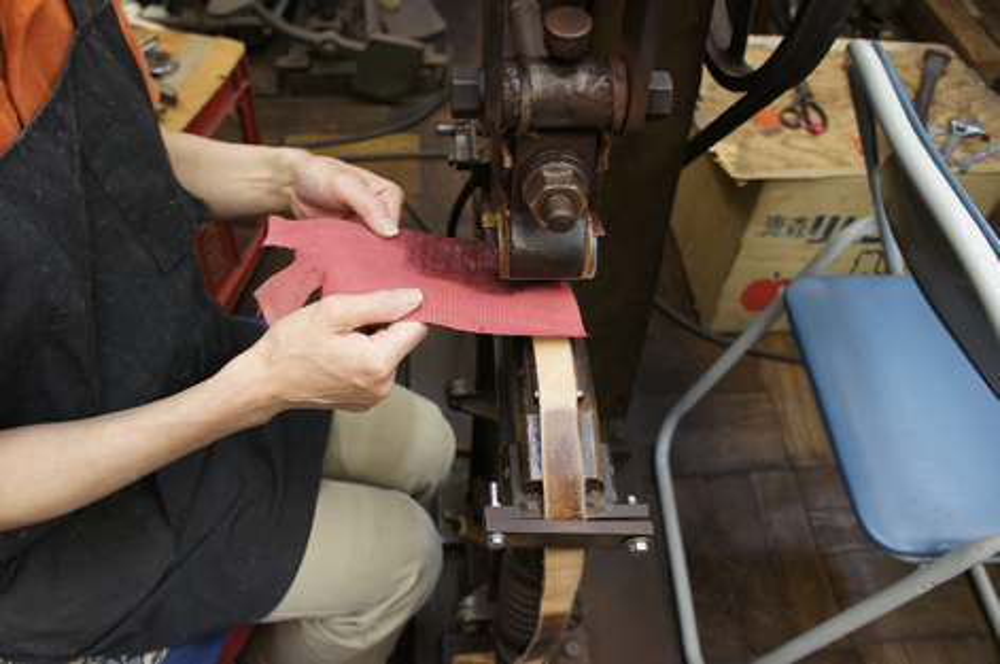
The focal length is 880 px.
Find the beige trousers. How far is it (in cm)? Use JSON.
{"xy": [366, 539], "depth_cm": 73.0}
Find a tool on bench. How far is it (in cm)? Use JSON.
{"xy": [928, 83], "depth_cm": 107.8}
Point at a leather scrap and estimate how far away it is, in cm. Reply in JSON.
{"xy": [412, 268], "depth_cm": 64.9}
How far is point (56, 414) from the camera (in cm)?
62.1
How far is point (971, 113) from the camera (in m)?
1.054
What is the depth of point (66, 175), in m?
0.606
